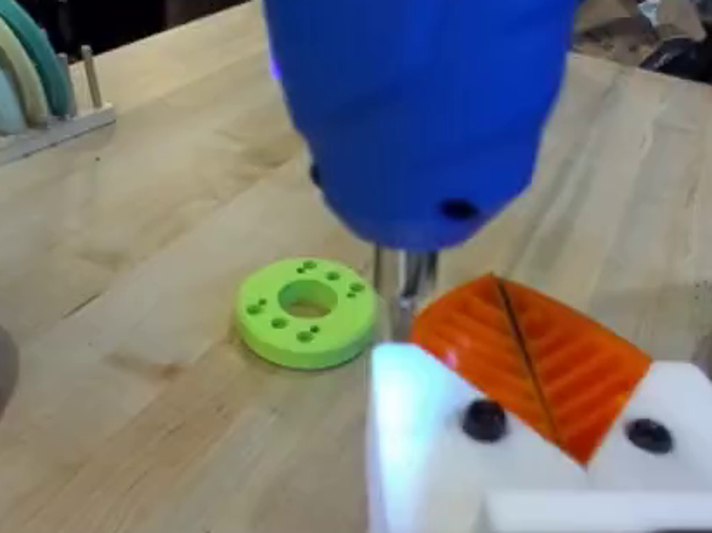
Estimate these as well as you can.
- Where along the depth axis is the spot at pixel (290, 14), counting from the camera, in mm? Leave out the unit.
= 90
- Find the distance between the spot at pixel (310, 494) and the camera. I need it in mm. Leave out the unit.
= 311
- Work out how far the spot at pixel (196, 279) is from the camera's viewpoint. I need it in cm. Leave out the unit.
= 43.3
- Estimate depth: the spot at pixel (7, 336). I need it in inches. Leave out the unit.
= 14.8
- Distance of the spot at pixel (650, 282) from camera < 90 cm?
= yes
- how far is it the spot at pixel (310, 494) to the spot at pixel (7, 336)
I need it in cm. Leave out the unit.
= 21.0
